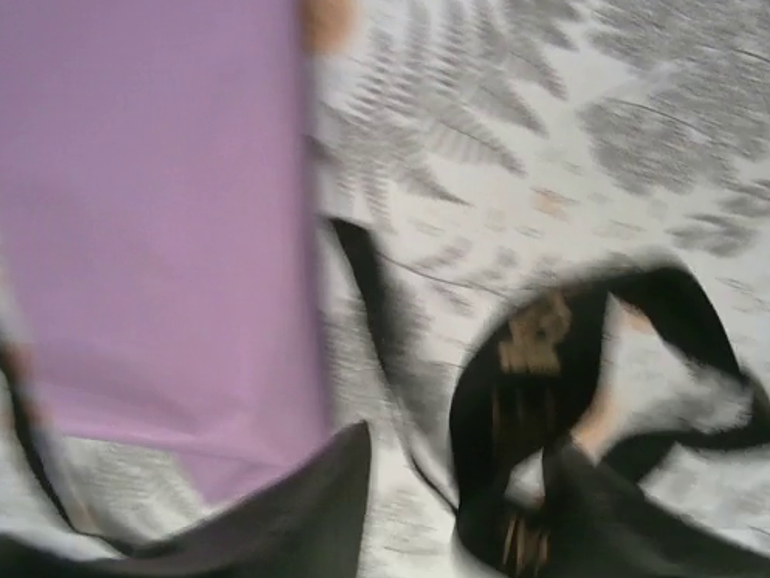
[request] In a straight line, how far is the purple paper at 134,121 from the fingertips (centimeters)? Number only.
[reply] 29.6
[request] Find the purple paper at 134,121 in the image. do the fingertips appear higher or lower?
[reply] lower
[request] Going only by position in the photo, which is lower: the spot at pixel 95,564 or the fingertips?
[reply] the spot at pixel 95,564
